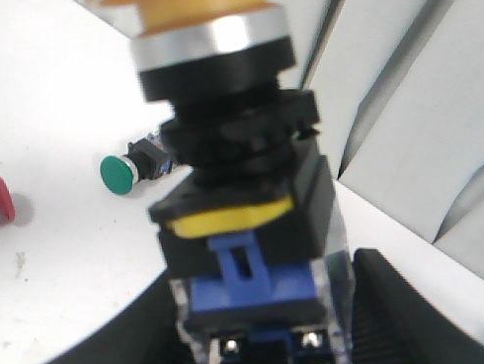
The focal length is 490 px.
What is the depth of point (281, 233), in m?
0.076
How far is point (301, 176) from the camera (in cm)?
7.8
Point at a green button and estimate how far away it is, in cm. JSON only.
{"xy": [117, 173], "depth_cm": 44.8}
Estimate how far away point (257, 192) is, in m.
0.072
